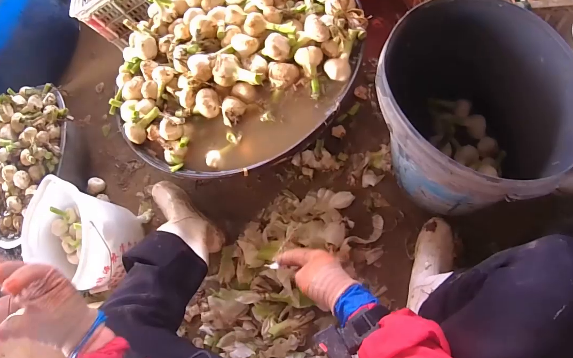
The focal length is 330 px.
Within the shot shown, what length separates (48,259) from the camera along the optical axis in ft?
2.194

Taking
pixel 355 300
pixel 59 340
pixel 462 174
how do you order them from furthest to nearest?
pixel 355 300, pixel 462 174, pixel 59 340

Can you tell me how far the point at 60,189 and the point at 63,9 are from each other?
0.993 metres

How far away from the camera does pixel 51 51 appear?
1040 millimetres

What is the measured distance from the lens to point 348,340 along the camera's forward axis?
39.0 centimetres

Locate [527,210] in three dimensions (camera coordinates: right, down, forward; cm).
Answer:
(59.3, 7.3, 64.7)

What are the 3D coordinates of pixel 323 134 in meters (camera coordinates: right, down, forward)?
(0.085, -0.100, 0.753)

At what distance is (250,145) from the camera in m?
0.624

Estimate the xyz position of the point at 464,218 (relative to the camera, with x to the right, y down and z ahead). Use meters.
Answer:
(0.380, 0.081, 0.626)

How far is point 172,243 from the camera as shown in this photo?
0.597m

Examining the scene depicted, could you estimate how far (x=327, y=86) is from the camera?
1.975 feet

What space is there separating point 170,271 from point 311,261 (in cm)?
24.3

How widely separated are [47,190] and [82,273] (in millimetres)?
245

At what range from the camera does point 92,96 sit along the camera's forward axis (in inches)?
41.26

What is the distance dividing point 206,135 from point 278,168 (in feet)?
0.653

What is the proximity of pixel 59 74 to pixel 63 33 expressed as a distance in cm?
19.0

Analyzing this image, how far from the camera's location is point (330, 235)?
671mm

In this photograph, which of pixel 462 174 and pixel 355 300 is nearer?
pixel 462 174

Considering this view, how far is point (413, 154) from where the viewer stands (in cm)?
38.9

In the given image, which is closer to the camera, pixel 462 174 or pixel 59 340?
pixel 59 340

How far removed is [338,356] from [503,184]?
0.964ft

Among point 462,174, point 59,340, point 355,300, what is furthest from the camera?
point 355,300
